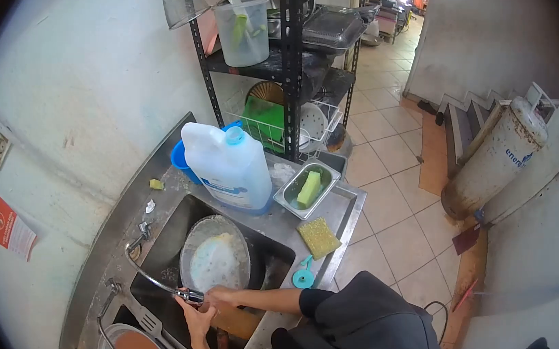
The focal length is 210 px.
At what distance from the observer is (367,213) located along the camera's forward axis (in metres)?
1.426

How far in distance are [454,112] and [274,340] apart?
103.45 inches

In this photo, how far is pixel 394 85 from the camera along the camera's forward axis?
2.340m

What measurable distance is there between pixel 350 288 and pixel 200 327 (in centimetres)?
37.1

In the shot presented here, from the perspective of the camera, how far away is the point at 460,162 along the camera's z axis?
1303 mm

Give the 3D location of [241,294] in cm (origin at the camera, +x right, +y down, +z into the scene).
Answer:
(-10.4, 31.2, 48.1)

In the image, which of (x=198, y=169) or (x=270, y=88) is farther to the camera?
(x=270, y=88)

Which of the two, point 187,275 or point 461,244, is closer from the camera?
point 187,275

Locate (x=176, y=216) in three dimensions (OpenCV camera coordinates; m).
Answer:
(-0.385, 0.153, 0.703)

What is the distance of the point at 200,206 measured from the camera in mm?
809

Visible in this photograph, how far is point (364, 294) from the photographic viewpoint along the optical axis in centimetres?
26.3

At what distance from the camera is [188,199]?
733mm

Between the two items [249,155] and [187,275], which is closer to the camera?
[249,155]

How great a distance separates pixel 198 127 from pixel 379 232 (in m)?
1.384

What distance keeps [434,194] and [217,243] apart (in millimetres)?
1704

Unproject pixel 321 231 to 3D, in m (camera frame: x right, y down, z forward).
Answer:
(0.117, 0.161, 0.570)

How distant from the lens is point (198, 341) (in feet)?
1.175

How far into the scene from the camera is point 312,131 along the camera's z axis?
94.4cm

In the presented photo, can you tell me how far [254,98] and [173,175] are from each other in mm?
544

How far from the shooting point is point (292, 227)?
1.996 feet

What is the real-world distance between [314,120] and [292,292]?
0.724 m

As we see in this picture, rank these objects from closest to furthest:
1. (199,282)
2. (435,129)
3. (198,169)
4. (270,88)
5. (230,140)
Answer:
(230,140) → (198,169) → (199,282) → (270,88) → (435,129)

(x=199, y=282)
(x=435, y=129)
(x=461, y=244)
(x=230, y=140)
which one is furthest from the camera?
(x=435, y=129)
